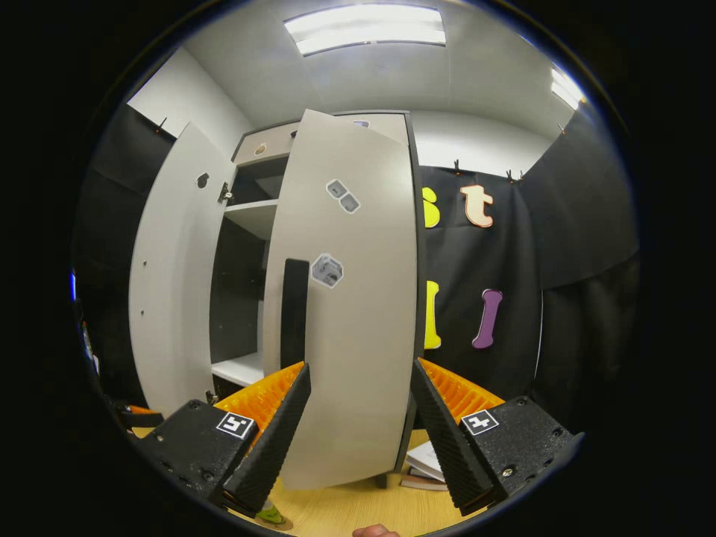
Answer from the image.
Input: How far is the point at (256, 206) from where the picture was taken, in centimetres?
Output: Around 50.8 cm.
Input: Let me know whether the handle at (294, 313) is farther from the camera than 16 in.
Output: No.
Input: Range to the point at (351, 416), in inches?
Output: Around 12.4 in.
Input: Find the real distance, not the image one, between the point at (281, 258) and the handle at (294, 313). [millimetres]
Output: Around 94 mm.
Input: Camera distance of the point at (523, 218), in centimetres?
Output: Around 82.4 cm.
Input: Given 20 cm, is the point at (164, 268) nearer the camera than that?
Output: No.
